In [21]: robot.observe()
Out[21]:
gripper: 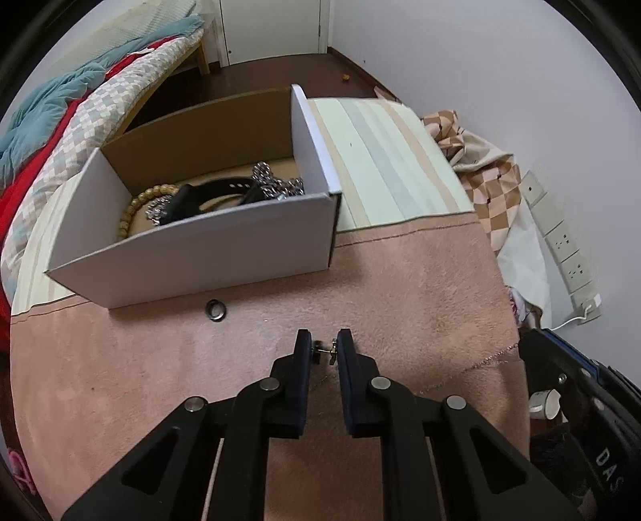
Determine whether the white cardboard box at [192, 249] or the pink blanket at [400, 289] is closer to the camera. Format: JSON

{"value": "white cardboard box"}

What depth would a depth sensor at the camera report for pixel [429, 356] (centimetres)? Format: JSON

{"value_cm": 13.7}

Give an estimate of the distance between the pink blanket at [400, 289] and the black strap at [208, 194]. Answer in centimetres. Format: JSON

{"value_cm": 15.6}

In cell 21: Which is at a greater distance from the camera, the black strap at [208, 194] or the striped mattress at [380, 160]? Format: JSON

{"value": "striped mattress"}

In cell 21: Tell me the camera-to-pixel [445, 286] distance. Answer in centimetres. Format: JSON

{"value_cm": 15.7}

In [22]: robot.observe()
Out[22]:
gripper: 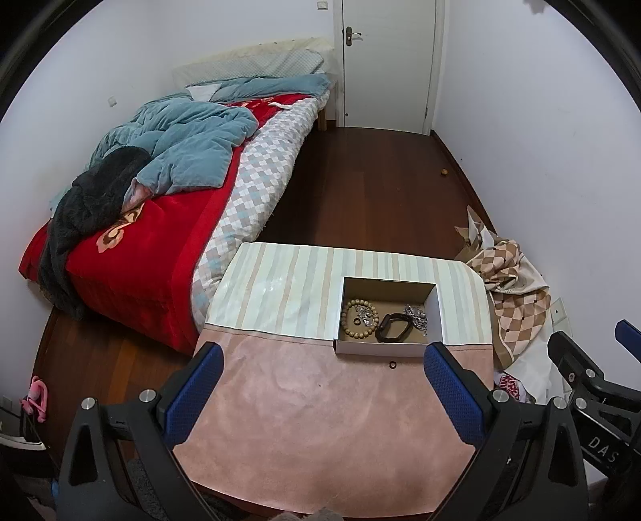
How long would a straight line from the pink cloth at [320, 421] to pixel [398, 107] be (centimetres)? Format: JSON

{"value_cm": 246.4}

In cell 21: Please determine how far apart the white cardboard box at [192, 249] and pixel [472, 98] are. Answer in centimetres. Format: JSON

{"value_cm": 93.6}

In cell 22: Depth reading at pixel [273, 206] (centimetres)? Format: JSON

{"value_cm": 73.2}

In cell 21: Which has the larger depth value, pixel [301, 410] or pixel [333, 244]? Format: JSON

{"value": "pixel [333, 244]"}

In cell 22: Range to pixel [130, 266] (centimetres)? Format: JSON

{"value_cm": 49.4}

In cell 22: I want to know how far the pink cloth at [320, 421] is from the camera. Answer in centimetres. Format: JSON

{"value_cm": 35.2}

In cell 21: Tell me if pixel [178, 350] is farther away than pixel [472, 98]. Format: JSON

{"value": false}

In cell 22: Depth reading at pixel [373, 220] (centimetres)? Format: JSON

{"value_cm": 128.3}

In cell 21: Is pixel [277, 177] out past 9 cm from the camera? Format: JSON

{"value": true}

